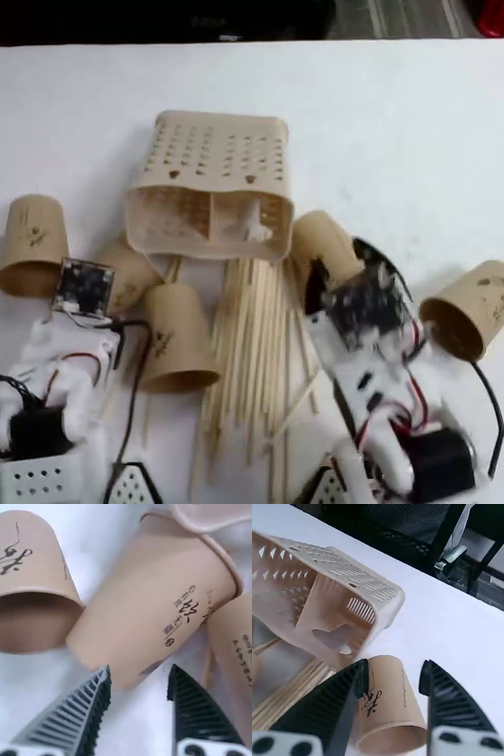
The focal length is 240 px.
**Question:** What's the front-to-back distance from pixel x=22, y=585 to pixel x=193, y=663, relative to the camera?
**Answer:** 1.7 in

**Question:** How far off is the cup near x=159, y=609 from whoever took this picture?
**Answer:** 4.9 in

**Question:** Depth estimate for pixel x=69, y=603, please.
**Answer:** 7.4 in

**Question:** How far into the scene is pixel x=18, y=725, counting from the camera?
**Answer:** 7.4 in

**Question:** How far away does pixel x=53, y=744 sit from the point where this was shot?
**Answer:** 3.1 in

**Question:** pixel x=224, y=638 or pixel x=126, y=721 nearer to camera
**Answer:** pixel x=224, y=638

